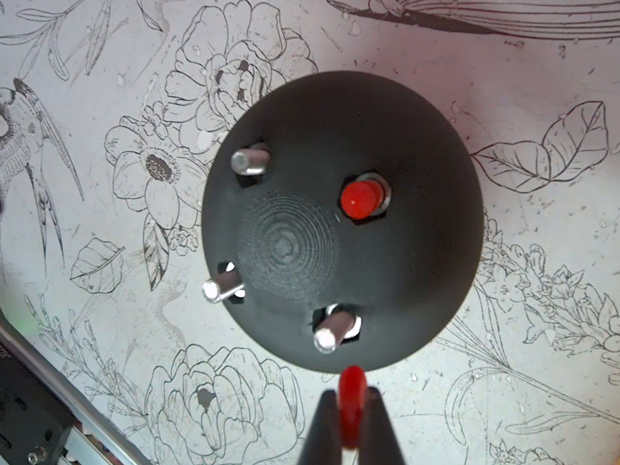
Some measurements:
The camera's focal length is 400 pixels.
Question: How far away along the pointing direction is the black dome located at 405,267 from the gripper fingertips (inches)? Return JSON.
Answer: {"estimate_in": 1.5}

Question: How far away along the pointing direction is the capped screw located at 363,199 from the gripper fingertips (inches)? Return JSON.
Answer: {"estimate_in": 1.4}

Question: sideways and vertical correction to aim the gripper at the capped screw located at 363,199 (inches)? Return JSON. Count right and up as positive.
Answer: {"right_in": 0.1, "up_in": 1.4}

Question: I'm the arm. In my wrist camera, how far is the black dome located at 405,267 above or below where I'm pointing (inches)? Return JSON. Positive means up.
Answer: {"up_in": 0.4}

